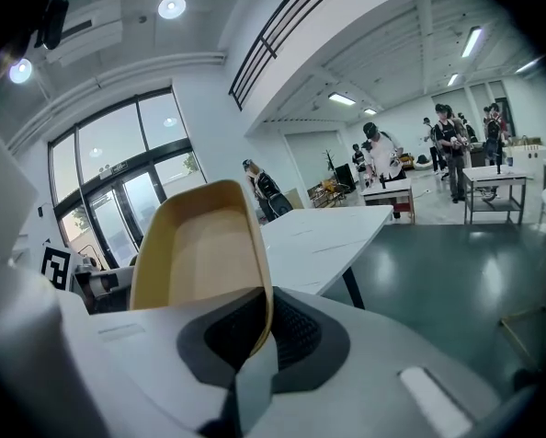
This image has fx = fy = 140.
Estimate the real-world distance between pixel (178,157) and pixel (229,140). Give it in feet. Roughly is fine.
4 ft

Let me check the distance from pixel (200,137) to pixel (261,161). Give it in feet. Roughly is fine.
5 ft

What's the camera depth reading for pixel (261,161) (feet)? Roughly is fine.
11 ft

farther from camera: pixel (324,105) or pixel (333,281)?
Pixel (324,105)

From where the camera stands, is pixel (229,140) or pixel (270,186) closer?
Pixel (270,186)

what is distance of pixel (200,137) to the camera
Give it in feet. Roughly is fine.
9 ft

